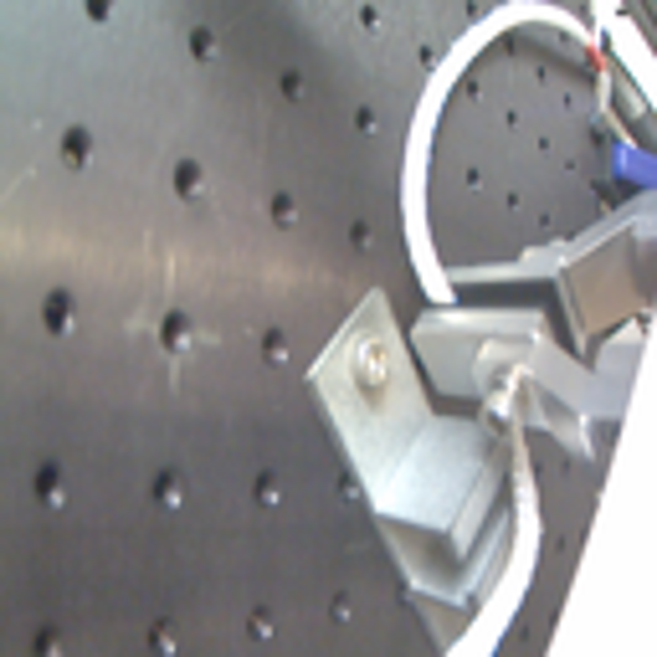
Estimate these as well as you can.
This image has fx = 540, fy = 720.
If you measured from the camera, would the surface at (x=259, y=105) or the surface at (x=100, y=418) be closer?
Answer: surface at (x=100, y=418)
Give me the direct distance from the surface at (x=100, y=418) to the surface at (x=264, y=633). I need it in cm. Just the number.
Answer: 5.5
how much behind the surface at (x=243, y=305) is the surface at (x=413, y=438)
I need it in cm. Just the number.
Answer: 2.8
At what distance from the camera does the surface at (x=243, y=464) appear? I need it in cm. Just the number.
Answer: 11.8
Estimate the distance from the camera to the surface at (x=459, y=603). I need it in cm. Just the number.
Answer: 13.2
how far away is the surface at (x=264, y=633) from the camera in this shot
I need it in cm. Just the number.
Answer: 12.0
